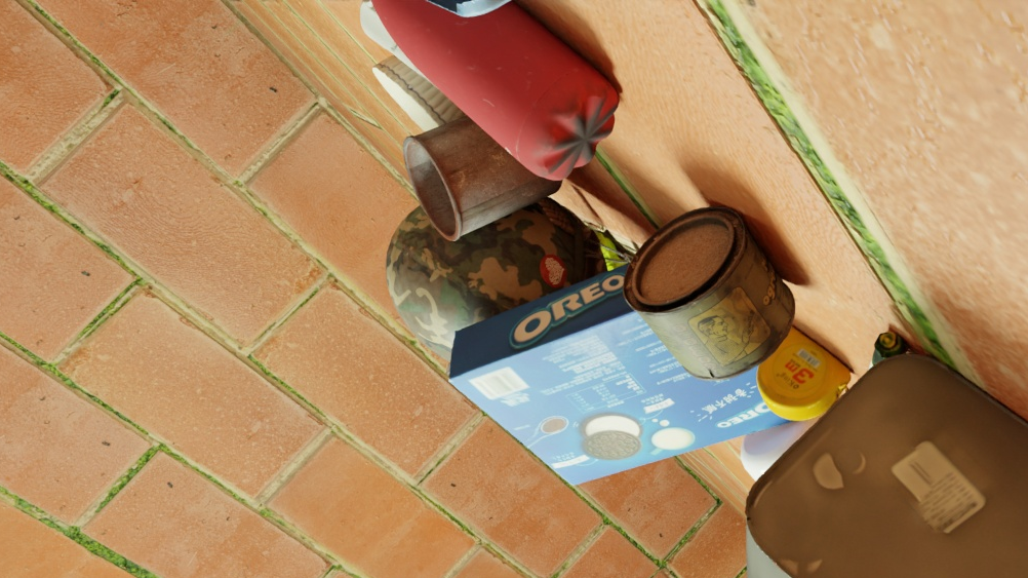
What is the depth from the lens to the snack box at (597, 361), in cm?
79.7
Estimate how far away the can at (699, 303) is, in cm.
61.7
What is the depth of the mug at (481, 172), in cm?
79.8
